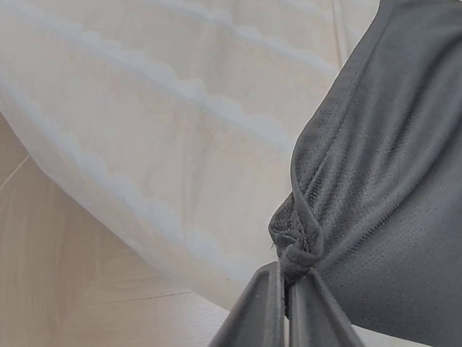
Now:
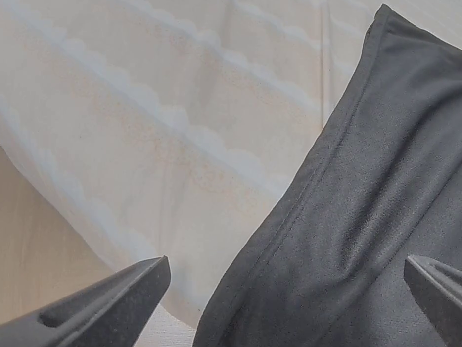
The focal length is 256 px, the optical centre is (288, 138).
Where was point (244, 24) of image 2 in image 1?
[254, 1]
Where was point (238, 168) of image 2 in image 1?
[258, 130]
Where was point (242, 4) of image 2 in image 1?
out of view
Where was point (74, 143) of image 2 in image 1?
[95, 123]
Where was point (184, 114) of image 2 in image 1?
[202, 84]
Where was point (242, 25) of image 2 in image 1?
[252, 3]
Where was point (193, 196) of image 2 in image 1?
[214, 160]
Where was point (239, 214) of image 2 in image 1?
[262, 174]
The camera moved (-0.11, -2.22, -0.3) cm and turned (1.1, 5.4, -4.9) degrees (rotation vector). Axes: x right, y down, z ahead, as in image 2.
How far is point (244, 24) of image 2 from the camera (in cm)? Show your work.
Match in image 1: (254, 1)
Lens distortion: too large to triangulate
Estimated depth: about 23.3 cm
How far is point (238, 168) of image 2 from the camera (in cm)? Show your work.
Match in image 1: (258, 130)
Lens distortion: small
Corrected for the turn = (258, 130) rotated by (-1.1, -5.4, 4.9) degrees = (234, 131)
Parallax in y = 131 - 168 = -37 px
Pixels from centre = 131 - 138 = -7 px
Depth = (focal length * move down - pixels from centre * move ahead) / parallax = (256 * (-2.22) - (-7) * (-0.3)) / (-37) = (-568.32 - 2.1) / (-37) = -570.42 / (-37) = 15.4 cm
